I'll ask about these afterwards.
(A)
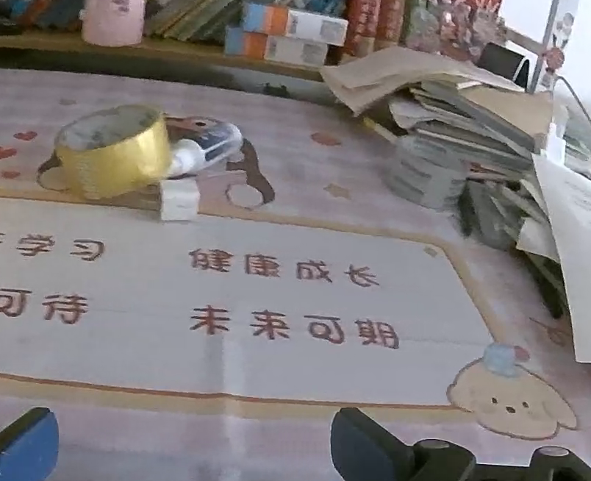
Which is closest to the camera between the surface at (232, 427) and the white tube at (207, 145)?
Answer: surface at (232, 427)
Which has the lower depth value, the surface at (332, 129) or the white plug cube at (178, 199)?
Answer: white plug cube at (178, 199)
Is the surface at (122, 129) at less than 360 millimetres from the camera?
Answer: No.
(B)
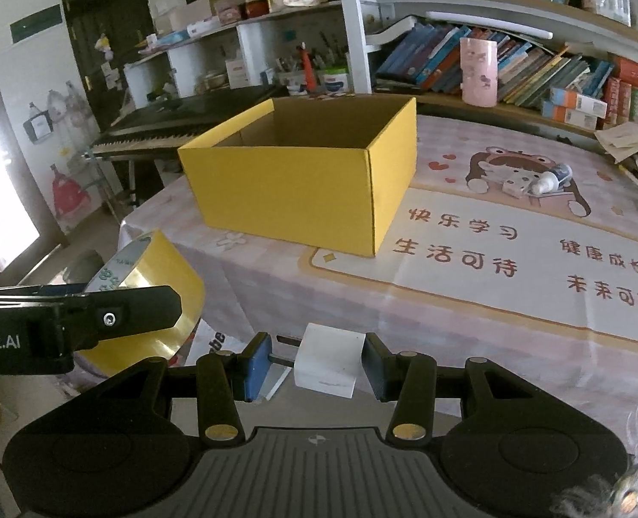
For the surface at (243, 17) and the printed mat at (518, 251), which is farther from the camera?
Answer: surface at (243, 17)
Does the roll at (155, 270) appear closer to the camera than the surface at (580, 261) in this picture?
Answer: Yes.
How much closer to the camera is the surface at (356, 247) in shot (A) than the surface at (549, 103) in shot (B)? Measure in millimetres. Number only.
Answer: 82
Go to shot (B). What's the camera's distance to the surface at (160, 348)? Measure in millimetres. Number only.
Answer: 130
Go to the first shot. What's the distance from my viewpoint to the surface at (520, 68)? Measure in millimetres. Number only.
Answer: 734
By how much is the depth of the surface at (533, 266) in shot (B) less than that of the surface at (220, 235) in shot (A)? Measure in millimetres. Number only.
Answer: 130
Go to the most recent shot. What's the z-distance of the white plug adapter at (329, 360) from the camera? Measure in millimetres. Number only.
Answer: 120
